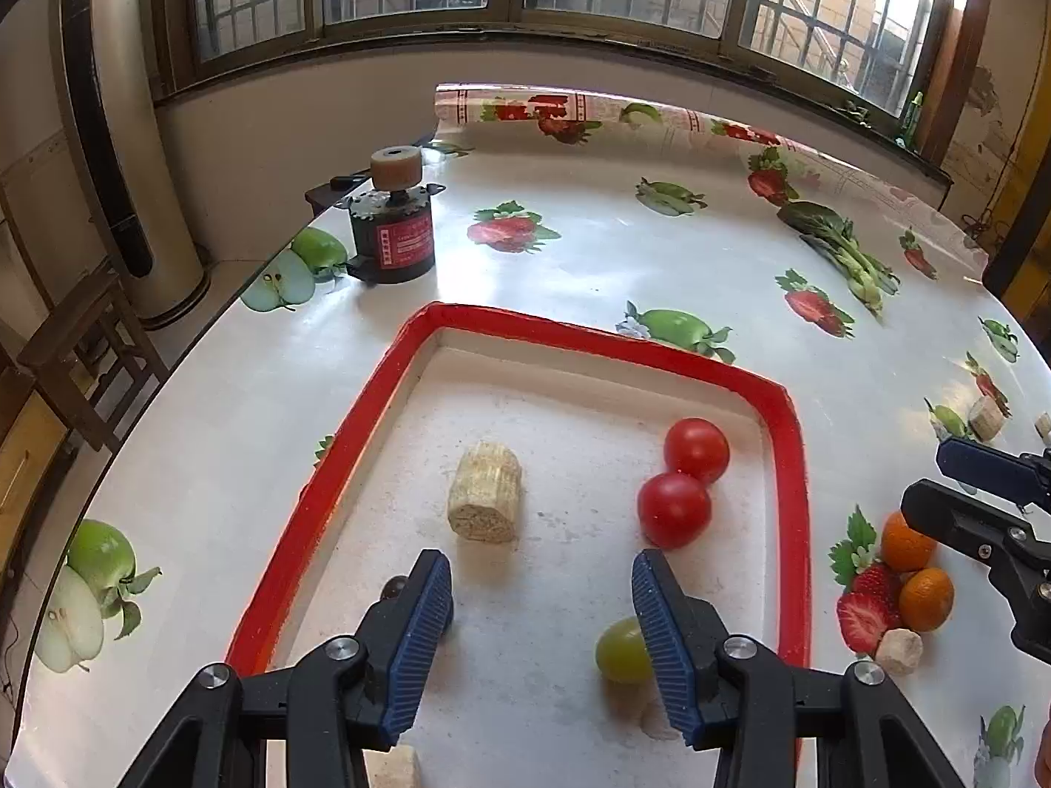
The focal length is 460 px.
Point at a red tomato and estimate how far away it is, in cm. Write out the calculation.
Pixel: (671, 503)
Opposite edges: (664, 473), (684, 545)
Size in pixels = sqrt((684 - 664)^2 + (545 - 473)^2) = 75 px
True size ≈ 3.1 cm
Distance = focal length * true size / size in pixels = 460 * 3.1 / 75 = 19.0 cm
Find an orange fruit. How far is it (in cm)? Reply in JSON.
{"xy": [905, 550], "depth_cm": 17.5}
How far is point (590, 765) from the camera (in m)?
0.138
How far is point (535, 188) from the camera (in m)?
0.399
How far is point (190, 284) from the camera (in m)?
1.343
